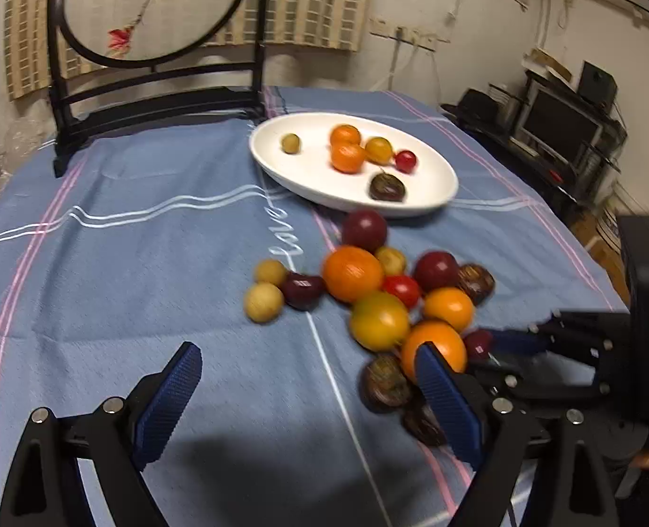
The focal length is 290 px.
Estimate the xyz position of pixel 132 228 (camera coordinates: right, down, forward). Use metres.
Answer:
(-0.178, -0.033, 0.226)

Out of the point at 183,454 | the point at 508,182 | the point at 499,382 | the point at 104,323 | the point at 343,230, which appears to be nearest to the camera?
the point at 183,454

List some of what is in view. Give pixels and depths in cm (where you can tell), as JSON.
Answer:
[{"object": "dark cherry", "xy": [476, 344], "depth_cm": 16.9}, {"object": "white plate", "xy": [430, 193]}, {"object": "orange fruit", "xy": [448, 344], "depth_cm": 13.9}]

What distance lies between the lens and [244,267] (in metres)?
0.217

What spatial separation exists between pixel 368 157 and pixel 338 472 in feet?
1.124

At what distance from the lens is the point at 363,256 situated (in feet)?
0.659

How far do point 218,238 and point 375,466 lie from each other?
0.206 m

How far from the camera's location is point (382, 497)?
0.378ft

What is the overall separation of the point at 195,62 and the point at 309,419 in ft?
3.796

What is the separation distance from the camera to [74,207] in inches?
8.39

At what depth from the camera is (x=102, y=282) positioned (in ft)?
0.591

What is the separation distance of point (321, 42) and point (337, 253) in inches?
37.72

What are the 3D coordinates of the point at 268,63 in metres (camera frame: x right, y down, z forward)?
(-0.204, -0.770, 0.910)

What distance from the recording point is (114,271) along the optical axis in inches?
7.48

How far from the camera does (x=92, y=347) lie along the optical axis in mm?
144

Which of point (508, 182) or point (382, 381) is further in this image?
point (508, 182)

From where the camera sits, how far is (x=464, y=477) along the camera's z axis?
124 mm

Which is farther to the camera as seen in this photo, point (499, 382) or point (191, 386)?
point (499, 382)
